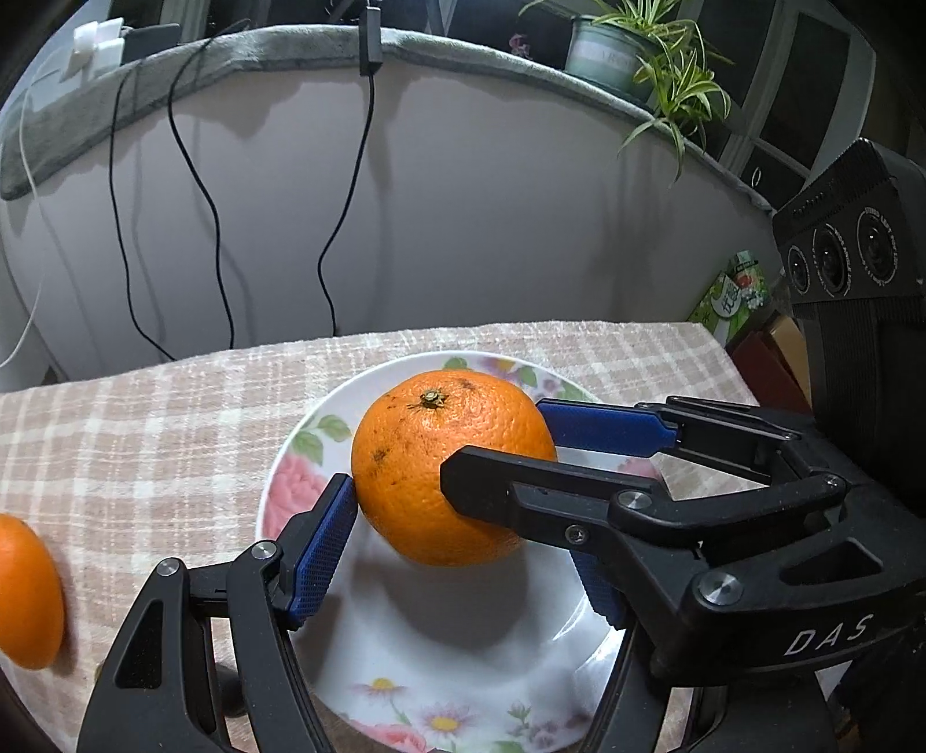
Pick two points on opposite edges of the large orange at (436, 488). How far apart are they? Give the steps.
Physical size ~ 6.6 cm
Edges: (407, 557), (485, 374)
Size in pixels = sqrt((485 - 407)**2 + (557 - 374)**2) = 199 px
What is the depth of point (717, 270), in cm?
58.8
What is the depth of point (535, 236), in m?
0.41
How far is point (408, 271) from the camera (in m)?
0.40
